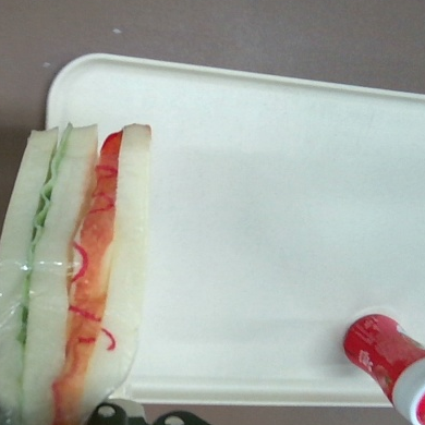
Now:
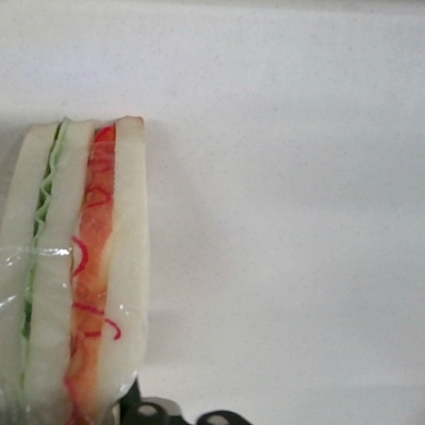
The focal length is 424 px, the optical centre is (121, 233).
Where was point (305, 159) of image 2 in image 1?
[256, 175]
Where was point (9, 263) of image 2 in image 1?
moved
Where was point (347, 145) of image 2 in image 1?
[281, 168]
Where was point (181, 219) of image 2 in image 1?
[180, 206]
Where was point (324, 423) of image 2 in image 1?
[259, 342]
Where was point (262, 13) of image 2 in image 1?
[236, 89]
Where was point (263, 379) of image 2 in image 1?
[222, 311]
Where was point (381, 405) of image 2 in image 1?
[295, 333]
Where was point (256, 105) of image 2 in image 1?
[229, 141]
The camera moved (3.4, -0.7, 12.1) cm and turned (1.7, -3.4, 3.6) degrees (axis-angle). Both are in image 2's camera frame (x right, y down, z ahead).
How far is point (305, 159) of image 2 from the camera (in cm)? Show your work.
In image 1: (256, 175)
Lens distortion: small
With the camera's turn undone = (256, 175) rotated by (-1.7, 3.4, -3.6) degrees = (280, 177)
Shift in x = 280 − 305 = -25 px
Pixels from centre = 280 − 121 = 159 px
Depth = (focal length × move right − pixels from centre × move ahead) / shift = (424 × 3.4 − 159 × 12.1) / (-25) = (1441.6 − 1923.9) / (-25) = -482.3 / (-25) = 19.3 cm
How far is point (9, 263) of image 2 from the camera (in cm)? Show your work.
In image 1: it moved, so can't triangulate
Depth by eye ≈ 12.9 cm
